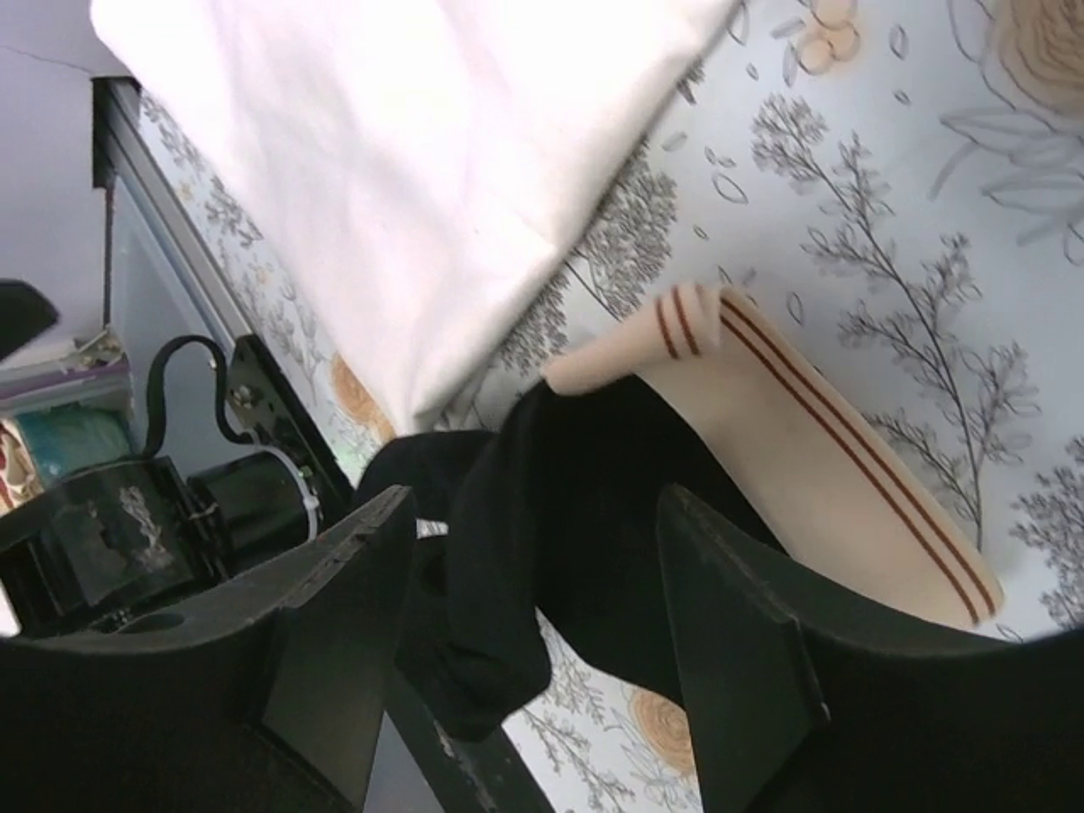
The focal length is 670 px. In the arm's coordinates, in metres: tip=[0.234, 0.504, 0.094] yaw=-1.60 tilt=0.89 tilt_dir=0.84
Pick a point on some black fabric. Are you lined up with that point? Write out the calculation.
Black fabric: pixel (547, 498)
Where the gripper would land if lowered straight down: (618, 459)
Offset right in the image ≈ -0.011 m
Offset up in the image ≈ -0.009 m
Image right, in the arm's axes = (cos(yaw), sin(yaw)) = (cos(-1.60), sin(-1.60)) = (-0.029, -1.000)
Image up, in the arm's axes = (-sin(yaw), cos(yaw)) = (1.000, -0.029)
Move = offset right × image right + offset up × image up = -0.011 × (-0.029, -1.000) + (-0.009) × (1.000, -0.029) = (-0.009, 0.011) m
Target = tip + move = (0.234, 0.504) + (-0.009, 0.011) = (0.225, 0.515) m
Distance to move = √((-0.009)² + 0.011²) = 0.014 m
Lined up (within 0.02 m)? 0.014 < 0.02, so yes
